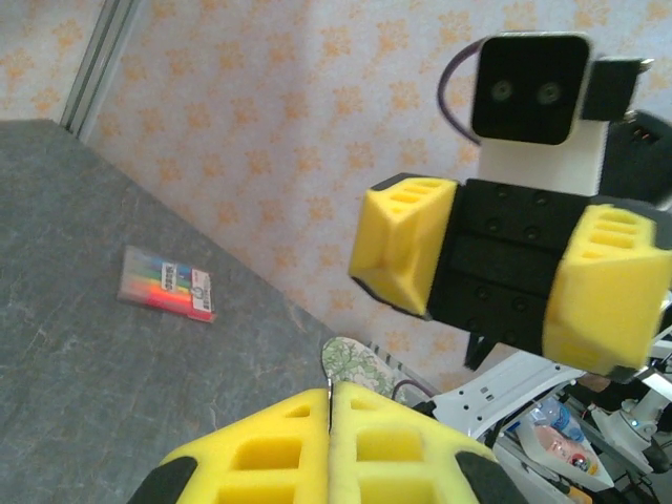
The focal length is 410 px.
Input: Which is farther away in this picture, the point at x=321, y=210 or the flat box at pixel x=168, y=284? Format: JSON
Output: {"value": "point at x=321, y=210"}
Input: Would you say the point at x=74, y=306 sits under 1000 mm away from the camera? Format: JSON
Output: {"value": true}
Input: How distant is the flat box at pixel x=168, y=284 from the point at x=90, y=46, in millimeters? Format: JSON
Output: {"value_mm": 472}
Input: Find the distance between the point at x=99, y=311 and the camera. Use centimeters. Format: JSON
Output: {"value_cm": 50.5}
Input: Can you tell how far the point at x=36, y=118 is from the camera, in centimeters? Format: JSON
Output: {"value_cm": 72.4}
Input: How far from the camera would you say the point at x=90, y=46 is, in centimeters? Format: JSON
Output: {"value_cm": 72.2}
